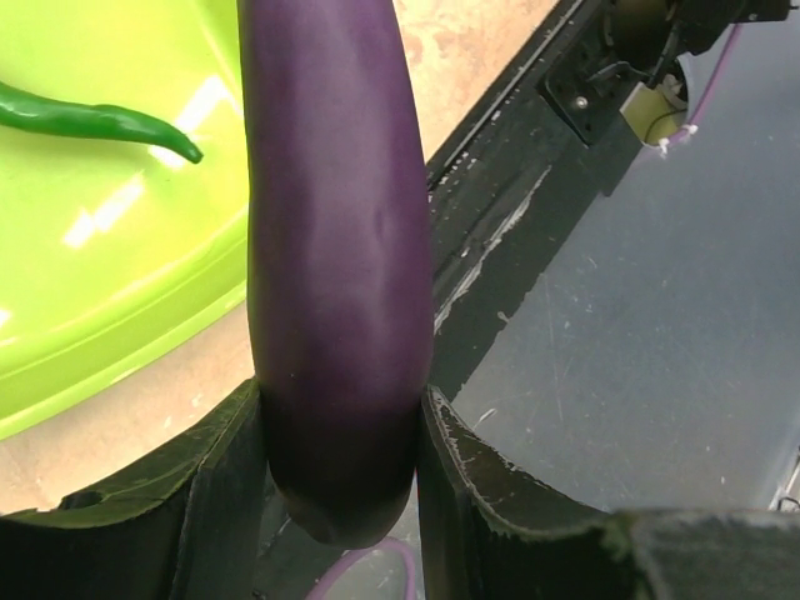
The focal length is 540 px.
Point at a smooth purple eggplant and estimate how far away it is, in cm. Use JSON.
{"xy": [336, 230], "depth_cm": 11.4}
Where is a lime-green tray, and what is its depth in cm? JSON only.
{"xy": [109, 225], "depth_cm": 30.2}
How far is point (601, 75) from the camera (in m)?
0.427
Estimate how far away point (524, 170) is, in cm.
41.9
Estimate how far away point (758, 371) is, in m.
0.547
